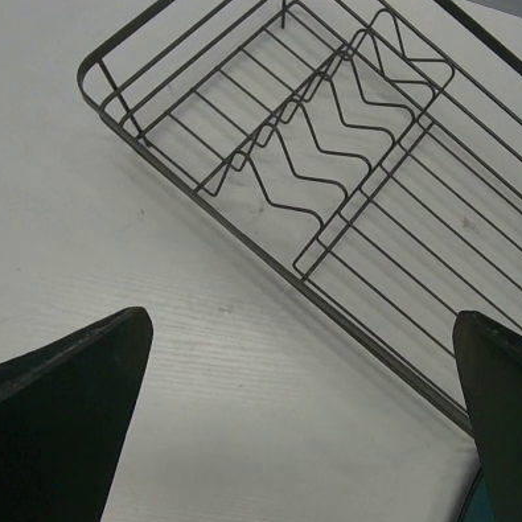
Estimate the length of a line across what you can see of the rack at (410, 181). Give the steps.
Real span ~ 23.8 cm
Edge pixels: (294, 289), (504, 47)
Span in pixels = sqrt((504 - 294)**2 + (289 - 47)**2) = 320 px
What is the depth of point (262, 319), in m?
0.413
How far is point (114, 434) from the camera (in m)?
0.124
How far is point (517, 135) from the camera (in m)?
0.515
